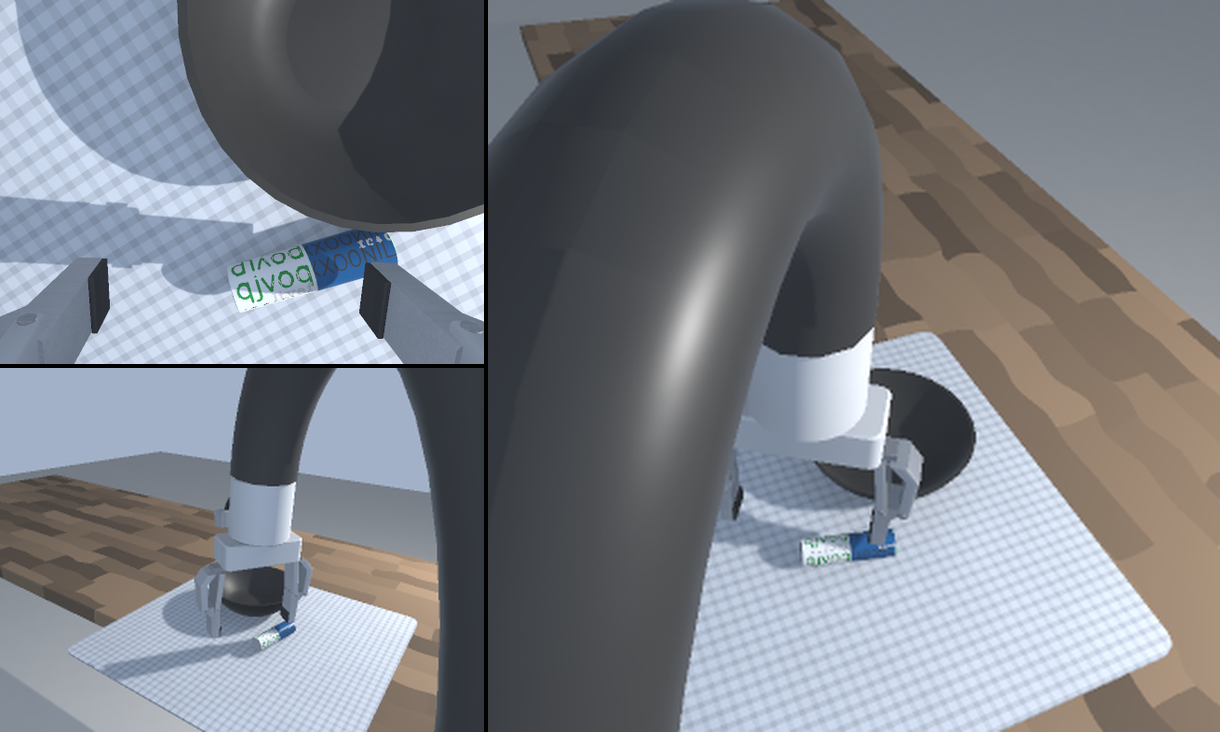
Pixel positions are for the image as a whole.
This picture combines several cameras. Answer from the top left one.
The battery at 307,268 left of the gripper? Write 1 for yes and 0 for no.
0

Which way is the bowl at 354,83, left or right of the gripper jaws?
right

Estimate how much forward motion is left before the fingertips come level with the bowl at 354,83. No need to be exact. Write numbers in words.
three centimetres

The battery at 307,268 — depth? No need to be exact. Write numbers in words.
fourteen centimetres

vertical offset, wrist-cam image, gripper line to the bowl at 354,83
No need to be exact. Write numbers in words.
up by eight centimetres

